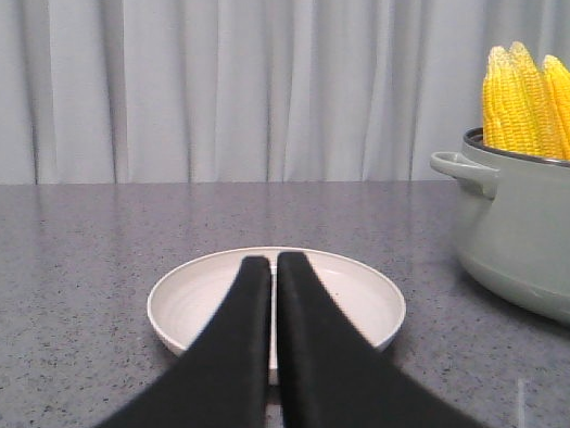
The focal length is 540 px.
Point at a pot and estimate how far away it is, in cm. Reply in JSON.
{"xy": [542, 230], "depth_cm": 40.7}
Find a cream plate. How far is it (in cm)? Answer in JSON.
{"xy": [186, 297], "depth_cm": 44.4}
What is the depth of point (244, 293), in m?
0.095
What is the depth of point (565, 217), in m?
0.394
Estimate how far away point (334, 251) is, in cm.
58.8
